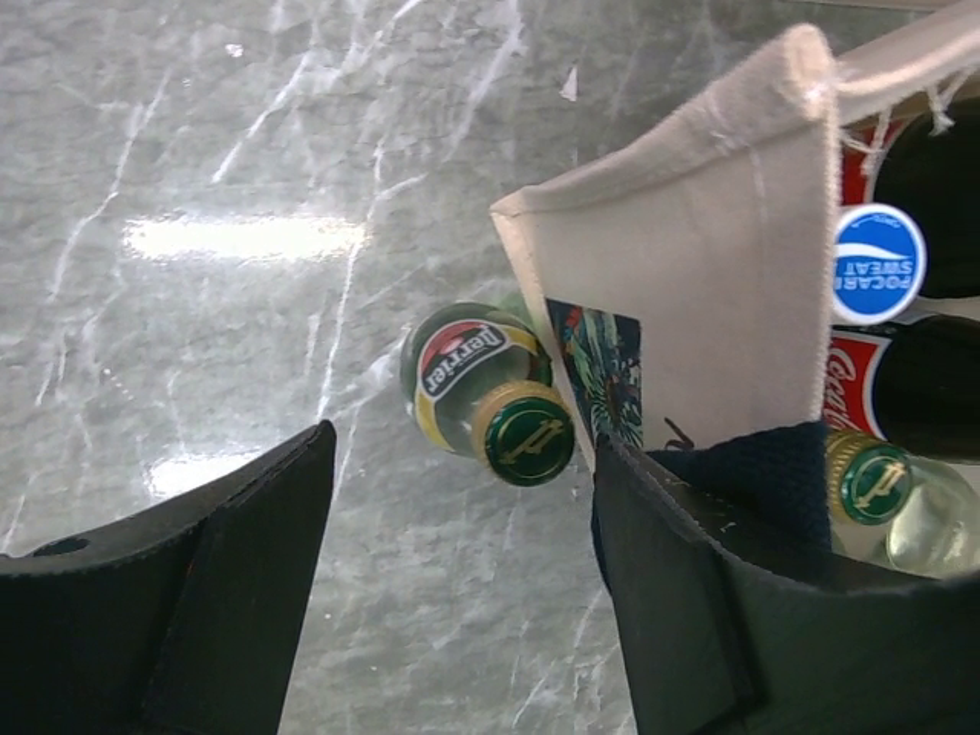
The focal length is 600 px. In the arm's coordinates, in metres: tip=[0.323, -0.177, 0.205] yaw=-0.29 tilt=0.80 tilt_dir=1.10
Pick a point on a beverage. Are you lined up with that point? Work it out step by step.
Beverage: at (478, 378)
Spot straight below the gripper: (439, 405)
Offset right in the picture ≈ 0.013 m
Offset up in the picture ≈ 0.010 m
Picture right, in the arm's axes = (cos(yaw), sin(yaw)) = (cos(-0.29), sin(-0.29)) = (0.958, -0.286)
Picture up, in the arm's axes = (-sin(yaw), cos(yaw)) = (0.286, 0.958)
Move = offset right × picture right + offset up × picture up = 0.013 × (0.958, -0.286) + 0.010 × (0.286, 0.958) = (0.015, 0.006) m
New position = tip + move = (0.323, -0.177) + (0.015, 0.006) = (0.338, -0.171) m
Distance to move = √(0.015² + 0.006²) = 0.016 m
Lined up (within 0.02 m)? 0.016 < 0.02, so yes
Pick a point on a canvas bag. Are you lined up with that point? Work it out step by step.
Canvas bag: at (689, 241)
Spot straight below the gripper: (439, 405)
Offset right in the picture ≈ 0.049 m
Offset up in the picture ≈ 0.049 m
Picture right, in the arm's axes = (cos(yaw), sin(yaw)) = (cos(-0.29), sin(-0.29)) = (0.958, -0.286)
Picture up, in the arm's axes = (-sin(yaw), cos(yaw)) = (0.286, 0.958)
Move = offset right × picture right + offset up × picture up = 0.049 × (0.958, -0.286) + 0.049 × (0.286, 0.958) = (0.061, 0.033) m
New position = tip + move = (0.323, -0.177) + (0.061, 0.033) = (0.384, -0.144) m
Distance to move = √(0.061² + 0.033²) = 0.069 m
Lined up (within 0.02 m)? 0.069 ≥ 0.02, so no
